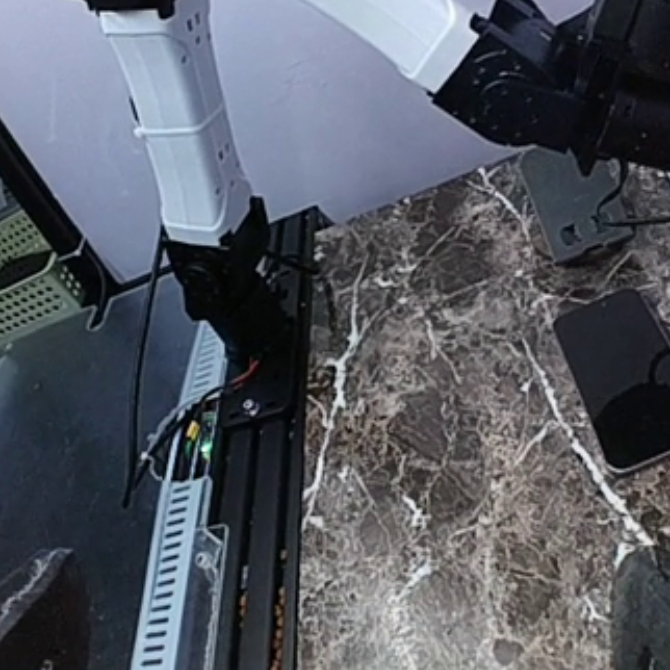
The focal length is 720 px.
Say whether the arm needs to shift left or right to align with the phone near (637, 385). Right
How far ahead of the fingertips, along the approach axis, is the phone near (637, 385)? (in centimetres) 27.7 cm
